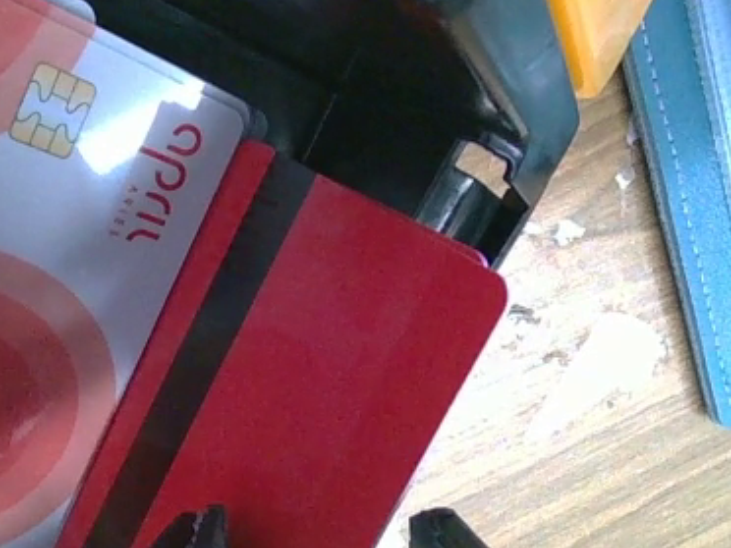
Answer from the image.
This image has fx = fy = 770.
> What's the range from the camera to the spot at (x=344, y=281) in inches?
3.5 in
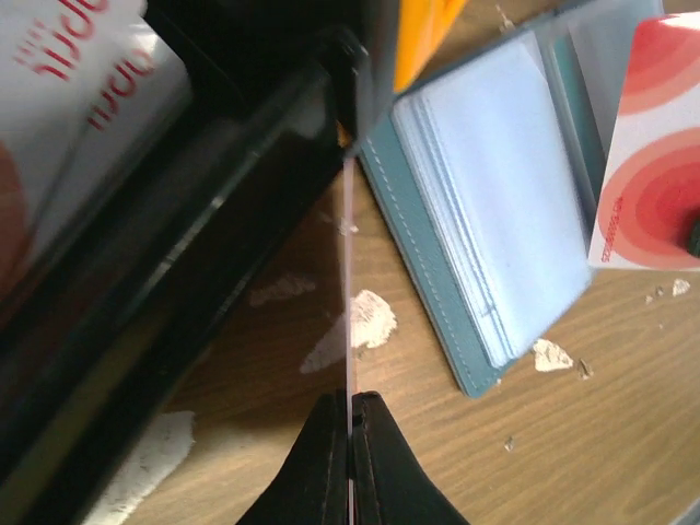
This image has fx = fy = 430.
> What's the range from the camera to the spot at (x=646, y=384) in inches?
8.7 in
